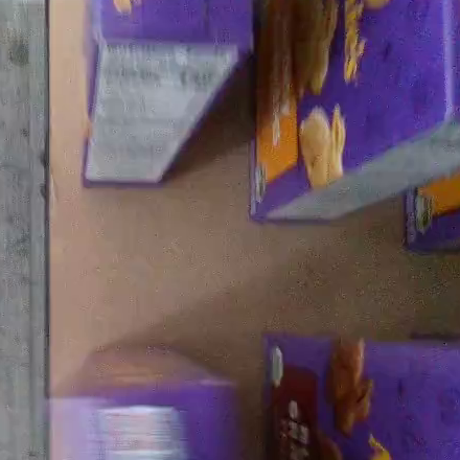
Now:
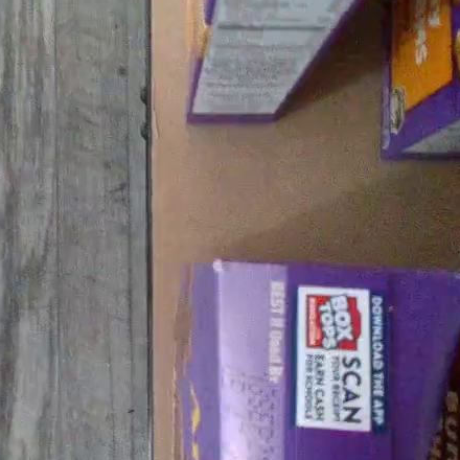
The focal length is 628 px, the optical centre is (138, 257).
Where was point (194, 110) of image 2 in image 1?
[87, 176]
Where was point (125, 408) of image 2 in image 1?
[26, 451]
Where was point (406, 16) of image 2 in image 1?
[266, 101]
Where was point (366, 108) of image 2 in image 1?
[237, 176]
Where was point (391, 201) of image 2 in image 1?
[260, 257]
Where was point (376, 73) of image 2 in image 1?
[245, 148]
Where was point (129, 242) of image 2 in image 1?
[30, 291]
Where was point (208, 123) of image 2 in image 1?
[100, 185]
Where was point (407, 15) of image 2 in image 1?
[267, 100]
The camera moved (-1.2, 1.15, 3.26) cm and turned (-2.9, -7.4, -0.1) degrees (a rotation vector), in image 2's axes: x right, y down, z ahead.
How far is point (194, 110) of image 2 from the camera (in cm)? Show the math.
Match in image 1: (87, 176)
Lens distortion: small
Corrected for the turn = (87, 176) rotated by (2.9, 7.4, 0.1) degrees = (168, 144)
Shift in y = 144 - 110 = 34 px
Pixels from centre = 144 - 257 = -113 px
Depth = (focal length * move down - pixels from centre * move ahead) / shift = (628 * 1.15 - (-113) * 3.26) / 34 = (722.2 - (-368.38)) / 34 = 1090.58 / 34 = 32.1 cm
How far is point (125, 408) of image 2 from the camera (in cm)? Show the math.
Match in image 1: (26, 451)
Lens distortion: small
Corrected for the turn = (26, 451) rotated by (2.9, 7.4, 0.1) degrees = (109, 414)
Shift in x = 109 - 125 = -16 px
Pixels from centre = 109 - 138 = -29 px
Depth = (focal length * move right - pixels from centre * move ahead) / shift = (628 * (-1.2) - (-29) * 3.26) / (-16) = (-753.6 - (-94.54)) / (-16) = -659.06 / (-16) = 41.2 cm
